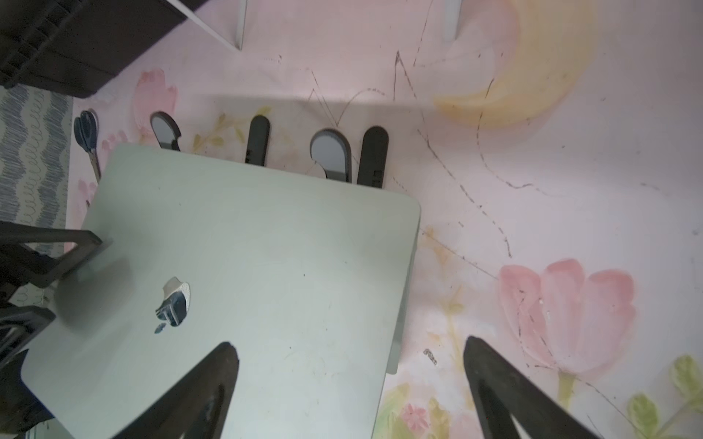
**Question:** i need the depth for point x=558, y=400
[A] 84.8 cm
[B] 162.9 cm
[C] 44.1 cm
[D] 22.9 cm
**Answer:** D

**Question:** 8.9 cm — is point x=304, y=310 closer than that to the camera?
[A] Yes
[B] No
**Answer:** B

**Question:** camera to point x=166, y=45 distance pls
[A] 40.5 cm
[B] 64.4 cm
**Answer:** A

